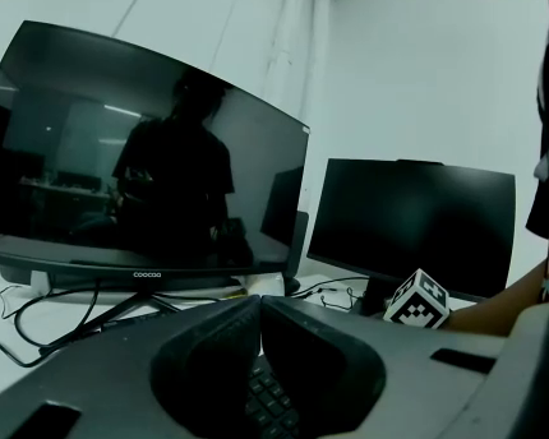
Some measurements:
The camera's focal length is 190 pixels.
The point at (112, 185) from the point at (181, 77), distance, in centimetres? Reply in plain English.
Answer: The distance from the point at (112, 185) to the point at (181, 77) is 20 cm.
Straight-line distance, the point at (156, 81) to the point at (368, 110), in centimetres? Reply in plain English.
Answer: The distance from the point at (156, 81) to the point at (368, 110) is 91 cm.
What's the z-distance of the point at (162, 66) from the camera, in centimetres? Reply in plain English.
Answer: From where the picture was taken, the point at (162, 66) is about 22 cm away.
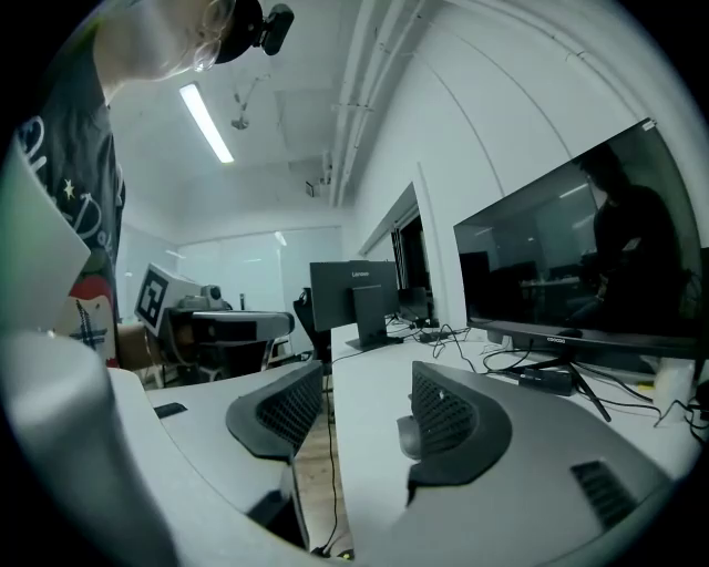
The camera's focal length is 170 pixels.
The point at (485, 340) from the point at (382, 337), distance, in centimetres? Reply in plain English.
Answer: The distance from the point at (485, 340) to the point at (382, 337) is 48 cm.
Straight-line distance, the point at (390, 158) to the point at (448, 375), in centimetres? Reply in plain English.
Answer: The distance from the point at (390, 158) to the point at (448, 375) is 185 cm.
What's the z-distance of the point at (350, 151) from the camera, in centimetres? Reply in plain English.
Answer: From where the picture was taken, the point at (350, 151) is about 182 cm away.
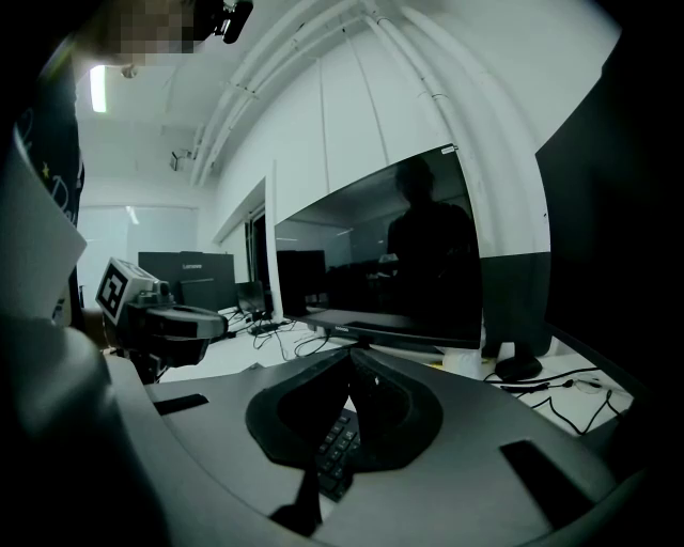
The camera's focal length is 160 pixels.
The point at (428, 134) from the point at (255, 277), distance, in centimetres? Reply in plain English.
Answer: The distance from the point at (428, 134) to the point at (255, 277) is 187 cm.
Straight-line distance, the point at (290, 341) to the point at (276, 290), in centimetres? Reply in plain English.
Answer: The distance from the point at (290, 341) to the point at (276, 290) is 48 cm.
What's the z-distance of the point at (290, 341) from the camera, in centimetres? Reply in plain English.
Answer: From where the picture was taken, the point at (290, 341) is about 61 cm away.
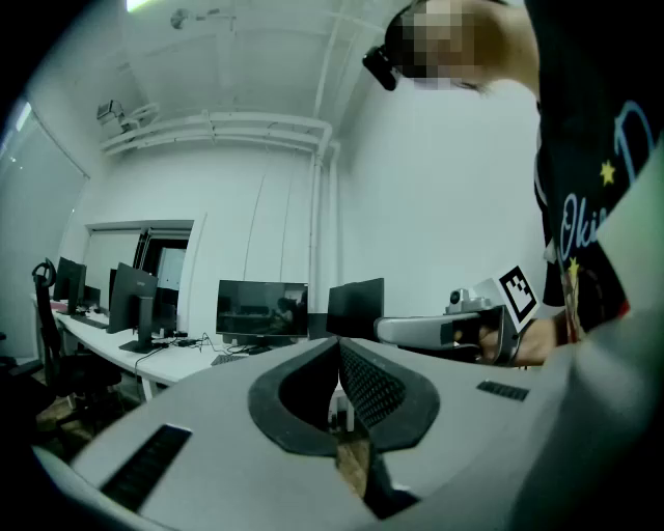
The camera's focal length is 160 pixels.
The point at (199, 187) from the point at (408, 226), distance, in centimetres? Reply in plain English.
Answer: The distance from the point at (199, 187) to the point at (408, 226) is 199 cm.
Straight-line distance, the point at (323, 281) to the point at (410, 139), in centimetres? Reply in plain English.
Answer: The distance from the point at (323, 281) to the point at (410, 139) is 131 cm.
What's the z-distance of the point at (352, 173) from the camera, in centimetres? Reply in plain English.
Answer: From where the picture was taken, the point at (352, 173) is about 174 cm away.
